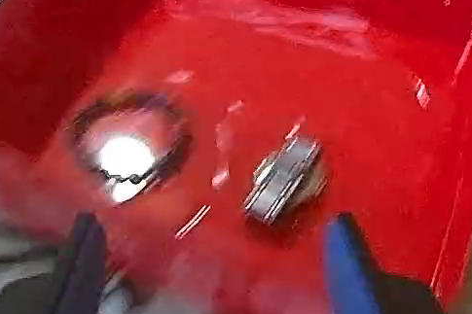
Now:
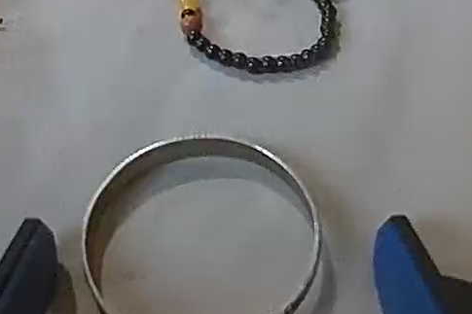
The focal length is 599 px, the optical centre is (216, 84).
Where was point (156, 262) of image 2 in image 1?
out of view
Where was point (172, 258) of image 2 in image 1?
out of view
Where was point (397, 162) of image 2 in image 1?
out of view
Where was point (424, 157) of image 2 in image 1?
out of view
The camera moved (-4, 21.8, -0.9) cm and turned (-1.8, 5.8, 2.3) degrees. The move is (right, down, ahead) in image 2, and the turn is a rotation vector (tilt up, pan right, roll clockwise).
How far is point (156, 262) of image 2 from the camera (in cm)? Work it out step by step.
Match in image 1: out of view, so can't triangulate
Depth by eye ≈ 11.8 cm
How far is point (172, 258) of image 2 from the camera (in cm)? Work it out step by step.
Match in image 1: out of view, so can't triangulate
Depth by eye ≈ 11.8 cm
